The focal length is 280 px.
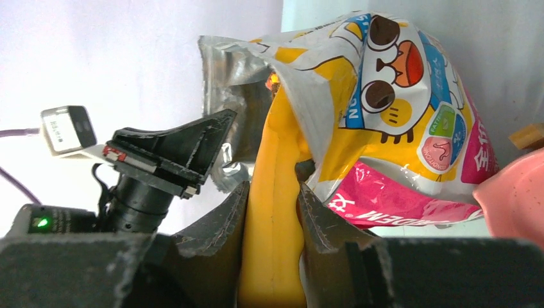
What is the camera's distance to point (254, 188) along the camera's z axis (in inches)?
4.65

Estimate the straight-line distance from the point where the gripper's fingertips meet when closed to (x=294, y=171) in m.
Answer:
0.023

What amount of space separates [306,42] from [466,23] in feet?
0.830

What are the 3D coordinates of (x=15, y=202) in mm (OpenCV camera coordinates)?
(-535, 98, 563)

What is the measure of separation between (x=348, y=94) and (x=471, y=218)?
0.221 meters

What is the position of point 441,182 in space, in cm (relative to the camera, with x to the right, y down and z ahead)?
(14.6, 2.4, 24.1)

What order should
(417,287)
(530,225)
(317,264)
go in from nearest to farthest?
1. (417,287)
2. (317,264)
3. (530,225)

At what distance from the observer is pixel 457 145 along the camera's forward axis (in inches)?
9.26

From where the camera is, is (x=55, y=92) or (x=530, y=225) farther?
(x=55, y=92)

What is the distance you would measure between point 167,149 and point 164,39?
1.423 ft

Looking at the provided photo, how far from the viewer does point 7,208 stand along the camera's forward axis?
56.0 cm

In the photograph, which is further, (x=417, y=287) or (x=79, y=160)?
(x=79, y=160)

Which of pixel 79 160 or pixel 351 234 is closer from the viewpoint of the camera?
pixel 351 234

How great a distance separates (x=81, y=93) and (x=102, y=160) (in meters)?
0.406

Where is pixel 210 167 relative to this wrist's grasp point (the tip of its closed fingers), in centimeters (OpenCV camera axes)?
(-6.8, -0.4, 14.7)

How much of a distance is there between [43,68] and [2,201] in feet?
0.931

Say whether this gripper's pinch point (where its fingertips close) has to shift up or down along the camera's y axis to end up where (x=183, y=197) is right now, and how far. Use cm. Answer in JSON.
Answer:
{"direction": "down", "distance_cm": 2.7}

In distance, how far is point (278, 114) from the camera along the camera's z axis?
0.524 feet

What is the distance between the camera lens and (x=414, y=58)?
21.0 cm

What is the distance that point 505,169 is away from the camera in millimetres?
250

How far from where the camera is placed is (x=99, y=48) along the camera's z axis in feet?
1.835

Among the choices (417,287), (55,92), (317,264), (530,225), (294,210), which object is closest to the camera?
(417,287)

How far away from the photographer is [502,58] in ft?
0.967

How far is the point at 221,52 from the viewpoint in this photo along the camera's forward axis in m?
0.261

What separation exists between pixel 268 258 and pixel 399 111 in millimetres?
170

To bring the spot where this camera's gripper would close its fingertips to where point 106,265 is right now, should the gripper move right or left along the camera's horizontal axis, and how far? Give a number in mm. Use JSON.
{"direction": "left", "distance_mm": 19}

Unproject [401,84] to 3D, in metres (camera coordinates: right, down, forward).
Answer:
(0.099, -0.055, 0.213)
